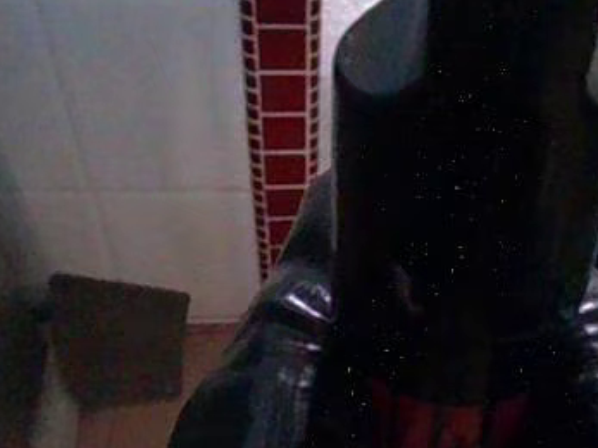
I want to know how far the spot at (293, 147) is from the camera. Answer in cm. Answer in a sentence. Answer: It's about 70.4 centimetres away.
The spot at (202, 302) nearer to the lens than the spot at (316, 393)? Return a boolean. Answer: False
what depth is the spot at (305, 154) at
Answer in cm. Tell me briefly. Answer: Looks like 71.0 centimetres.
Please estimate how far the spot at (316, 393) lies from the spot at (293, 147). Answer in cm. Answer in a sentence. Answer: I'd say 64.5 centimetres.
Q: distance between the spot at (450, 312) and the spot at (355, 343)? Answer in cm. Tell me briefly. Answer: ~1.2 centimetres
Using depth, how far is the spot at (305, 154) from the spot at (202, 302)? Answer in cm. Tell me briefly. Answer: About 27.1 centimetres.
Tell me the distance between the camera and the spot at (355, 343). Answer in cm. Answer in a sentence. Answer: It's about 7.0 centimetres away.
What distance separates the spot at (486, 409) from the camera? Answer in cm. Answer in a sentence. Answer: It's 7.0 centimetres away.
